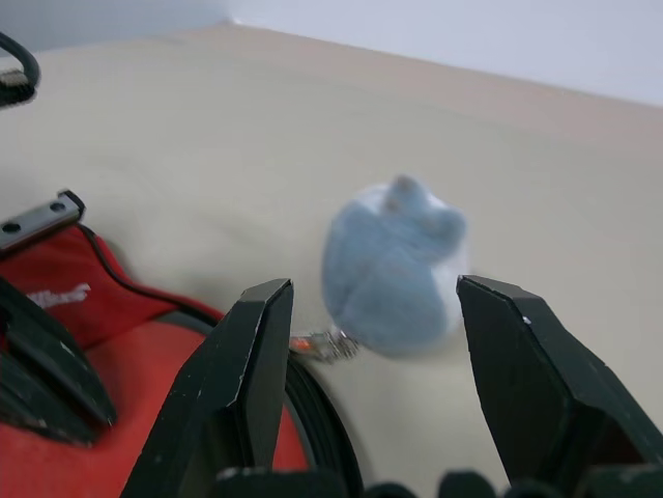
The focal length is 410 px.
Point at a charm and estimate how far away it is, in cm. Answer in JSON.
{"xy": [394, 268], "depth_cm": 17.1}
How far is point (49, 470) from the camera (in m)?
0.145
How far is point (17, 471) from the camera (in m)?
0.144
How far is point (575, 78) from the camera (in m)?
0.526
